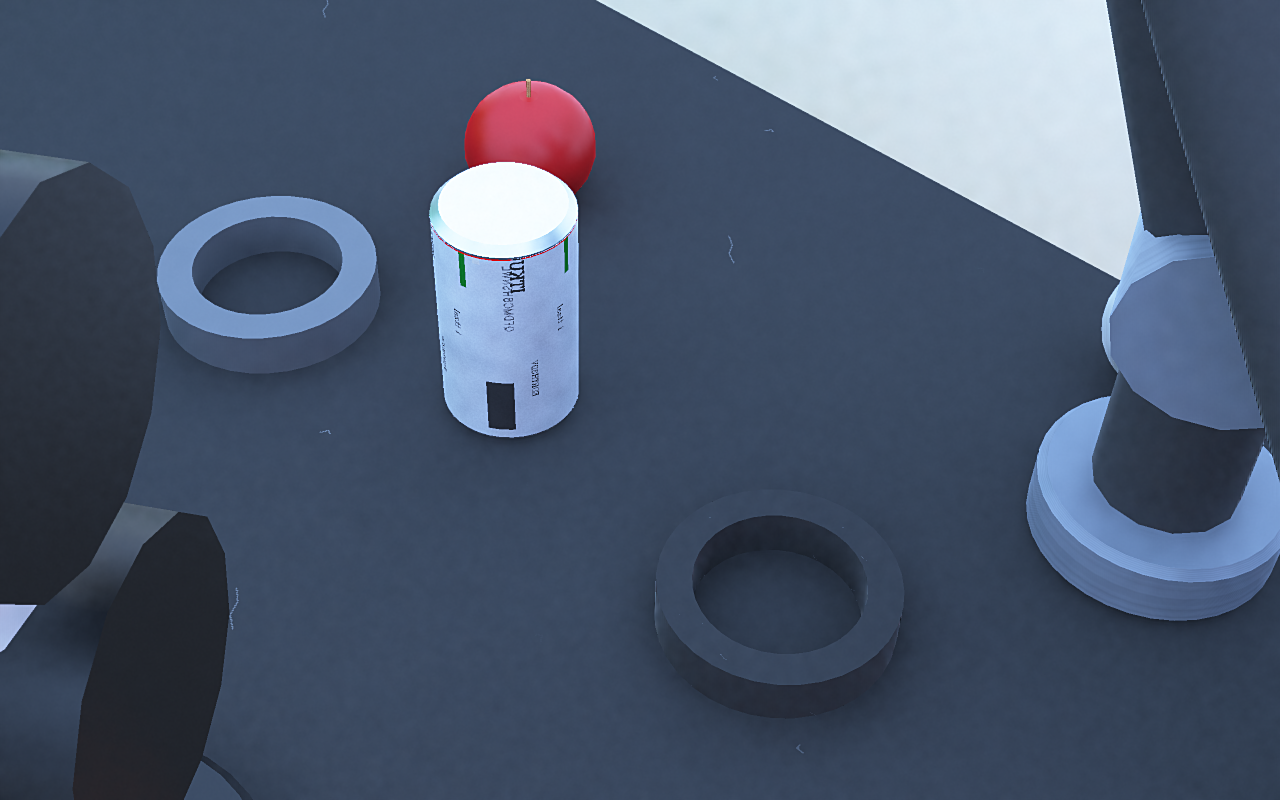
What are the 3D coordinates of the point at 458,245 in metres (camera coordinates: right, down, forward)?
(-0.079, -0.067, 0.752)

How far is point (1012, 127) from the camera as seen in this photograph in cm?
138.4

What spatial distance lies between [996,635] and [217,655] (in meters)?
0.355

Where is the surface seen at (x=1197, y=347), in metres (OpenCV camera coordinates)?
(0.215, -0.020, 0.666)

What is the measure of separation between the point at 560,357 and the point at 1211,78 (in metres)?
0.343

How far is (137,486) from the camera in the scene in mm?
809

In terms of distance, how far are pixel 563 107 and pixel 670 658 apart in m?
0.325

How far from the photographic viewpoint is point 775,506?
2.549 feet

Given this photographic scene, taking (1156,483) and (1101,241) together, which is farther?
(1101,241)

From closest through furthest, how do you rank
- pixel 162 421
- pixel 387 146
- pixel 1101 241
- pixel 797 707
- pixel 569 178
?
pixel 797 707, pixel 162 421, pixel 569 178, pixel 387 146, pixel 1101 241

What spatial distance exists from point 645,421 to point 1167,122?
311 millimetres

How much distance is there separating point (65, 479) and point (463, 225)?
13.67 inches

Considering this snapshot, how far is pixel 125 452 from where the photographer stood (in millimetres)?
464

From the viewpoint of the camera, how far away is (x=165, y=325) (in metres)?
0.885

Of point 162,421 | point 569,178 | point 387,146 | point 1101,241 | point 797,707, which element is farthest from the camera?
point 1101,241

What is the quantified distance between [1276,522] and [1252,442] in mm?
59

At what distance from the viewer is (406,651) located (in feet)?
2.448

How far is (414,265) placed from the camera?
92.2cm

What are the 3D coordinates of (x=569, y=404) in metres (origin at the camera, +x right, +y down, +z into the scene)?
(-0.034, 0.002, 0.838)

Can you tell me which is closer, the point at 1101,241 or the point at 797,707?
the point at 797,707

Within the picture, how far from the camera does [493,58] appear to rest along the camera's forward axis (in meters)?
1.058

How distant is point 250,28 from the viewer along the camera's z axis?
1.075 metres

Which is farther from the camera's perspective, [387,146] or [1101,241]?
[1101,241]
